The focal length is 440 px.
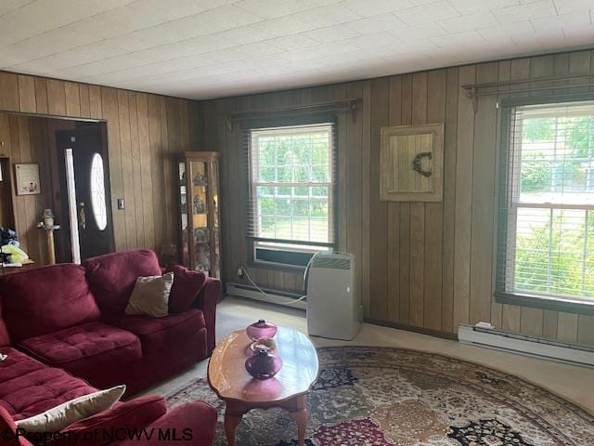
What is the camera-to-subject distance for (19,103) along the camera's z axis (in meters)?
3.68

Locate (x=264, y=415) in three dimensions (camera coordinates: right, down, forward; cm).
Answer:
(-20, 119, 271)

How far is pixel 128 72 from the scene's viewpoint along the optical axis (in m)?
3.71

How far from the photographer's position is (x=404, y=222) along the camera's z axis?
407cm

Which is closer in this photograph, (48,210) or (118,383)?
(118,383)

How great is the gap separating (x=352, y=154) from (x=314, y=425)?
101 inches

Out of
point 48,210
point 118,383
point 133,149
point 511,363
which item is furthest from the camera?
point 48,210

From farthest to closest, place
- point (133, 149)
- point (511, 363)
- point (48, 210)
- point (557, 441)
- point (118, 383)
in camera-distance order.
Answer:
point (48, 210)
point (133, 149)
point (511, 363)
point (118, 383)
point (557, 441)

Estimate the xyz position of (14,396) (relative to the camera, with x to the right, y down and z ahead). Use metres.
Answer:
(-1.40, 0.85, 2.16)

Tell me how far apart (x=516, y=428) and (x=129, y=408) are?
220 cm

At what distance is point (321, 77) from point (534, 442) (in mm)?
3215

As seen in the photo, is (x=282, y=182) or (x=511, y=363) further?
(x=282, y=182)

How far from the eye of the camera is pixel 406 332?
13.5 feet

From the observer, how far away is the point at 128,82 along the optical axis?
4.12 metres

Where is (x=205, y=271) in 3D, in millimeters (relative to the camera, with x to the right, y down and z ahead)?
(-1070, 570, 5129)

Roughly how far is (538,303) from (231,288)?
3323 millimetres

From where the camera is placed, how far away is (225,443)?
2.44 meters

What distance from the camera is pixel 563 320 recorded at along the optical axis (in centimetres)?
342

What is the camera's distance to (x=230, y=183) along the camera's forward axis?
525 centimetres

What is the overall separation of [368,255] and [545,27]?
7.81 ft

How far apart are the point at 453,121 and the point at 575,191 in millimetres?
1089

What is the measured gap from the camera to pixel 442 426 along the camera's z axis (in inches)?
102

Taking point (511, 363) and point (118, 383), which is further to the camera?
point (511, 363)
